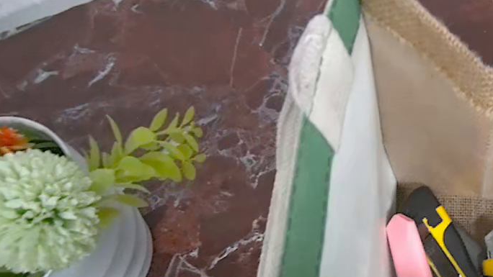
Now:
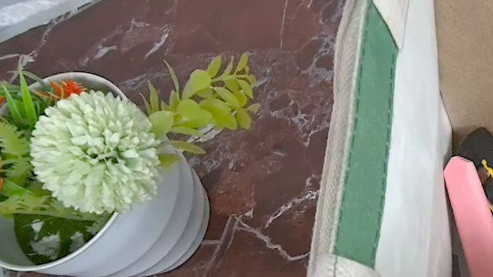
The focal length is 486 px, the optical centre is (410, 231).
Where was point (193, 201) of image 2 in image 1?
[136, 241]
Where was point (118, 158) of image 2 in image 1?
[55, 219]
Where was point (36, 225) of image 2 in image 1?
out of view
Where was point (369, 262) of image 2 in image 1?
out of view
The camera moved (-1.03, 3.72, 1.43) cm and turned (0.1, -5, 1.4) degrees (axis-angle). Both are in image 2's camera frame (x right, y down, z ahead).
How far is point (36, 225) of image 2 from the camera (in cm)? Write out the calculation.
Match in image 1: out of view, so can't triangulate
Estimated depth ≈ 34.1 cm
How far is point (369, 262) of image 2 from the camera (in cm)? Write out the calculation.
Match in image 1: out of view, so can't triangulate
Estimated depth ≈ 16.3 cm
